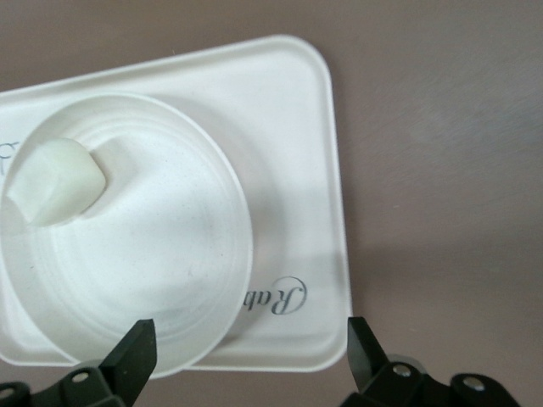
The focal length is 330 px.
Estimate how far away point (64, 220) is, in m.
0.24
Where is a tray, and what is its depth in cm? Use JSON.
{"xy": [288, 128], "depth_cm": 21.7}
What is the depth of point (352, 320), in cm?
14.3
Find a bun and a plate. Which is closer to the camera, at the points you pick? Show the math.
Bun: at (55, 182), depth ~ 21.1 cm
Plate: at (153, 280), depth ~ 24.7 cm
Compare the depths: 21.1 < 24.7
Closer: bun
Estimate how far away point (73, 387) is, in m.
0.10
